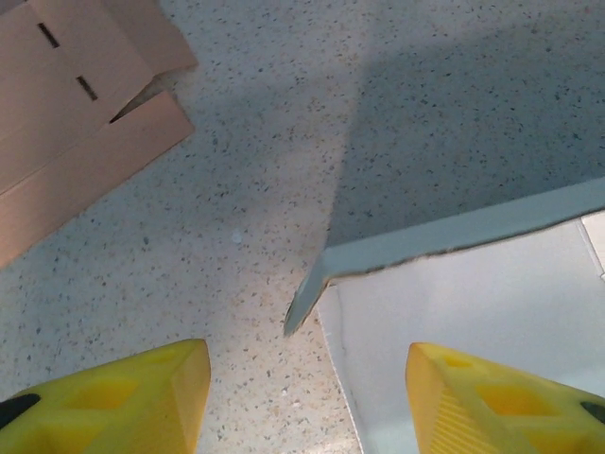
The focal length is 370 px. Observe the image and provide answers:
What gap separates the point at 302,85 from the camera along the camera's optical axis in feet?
0.880

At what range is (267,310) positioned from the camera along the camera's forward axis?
0.252 meters

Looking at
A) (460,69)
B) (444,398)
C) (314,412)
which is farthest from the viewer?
(460,69)

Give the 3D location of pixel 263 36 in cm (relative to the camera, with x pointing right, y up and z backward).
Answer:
(-2.9, 14.1, -27.2)

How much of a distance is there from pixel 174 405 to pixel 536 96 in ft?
1.004

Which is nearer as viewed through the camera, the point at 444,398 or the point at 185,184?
the point at 444,398

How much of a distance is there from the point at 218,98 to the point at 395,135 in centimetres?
13.1

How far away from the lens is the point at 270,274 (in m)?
0.254

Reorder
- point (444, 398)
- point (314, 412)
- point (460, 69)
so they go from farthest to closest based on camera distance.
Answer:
point (460, 69)
point (314, 412)
point (444, 398)

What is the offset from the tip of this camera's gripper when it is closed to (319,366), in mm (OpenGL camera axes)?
(10, -60, -154)

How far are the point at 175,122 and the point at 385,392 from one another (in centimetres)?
23.7

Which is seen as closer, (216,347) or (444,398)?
(444,398)

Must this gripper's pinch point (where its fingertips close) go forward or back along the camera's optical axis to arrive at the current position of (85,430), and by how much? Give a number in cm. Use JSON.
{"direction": "back", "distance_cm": 3.4}

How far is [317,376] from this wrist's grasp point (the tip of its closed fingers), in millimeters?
168

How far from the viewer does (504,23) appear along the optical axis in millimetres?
273

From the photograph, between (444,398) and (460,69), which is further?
(460,69)

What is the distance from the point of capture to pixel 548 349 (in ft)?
0.813

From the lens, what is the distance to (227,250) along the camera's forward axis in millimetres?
256

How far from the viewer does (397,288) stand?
9.95 inches

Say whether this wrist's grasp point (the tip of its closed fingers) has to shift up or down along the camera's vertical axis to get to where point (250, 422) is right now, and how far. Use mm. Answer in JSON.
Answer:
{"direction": "down", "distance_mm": 96}

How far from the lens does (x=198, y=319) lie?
251 mm

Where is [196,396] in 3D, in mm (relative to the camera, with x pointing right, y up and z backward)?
(-25, -39, -85)

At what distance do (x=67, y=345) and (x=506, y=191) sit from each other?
1.063ft

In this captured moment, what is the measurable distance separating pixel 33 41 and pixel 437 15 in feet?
0.948

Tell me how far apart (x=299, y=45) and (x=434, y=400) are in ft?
0.857

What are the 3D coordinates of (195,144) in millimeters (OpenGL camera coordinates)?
(-77, 59, -264)

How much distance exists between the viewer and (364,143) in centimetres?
26.4
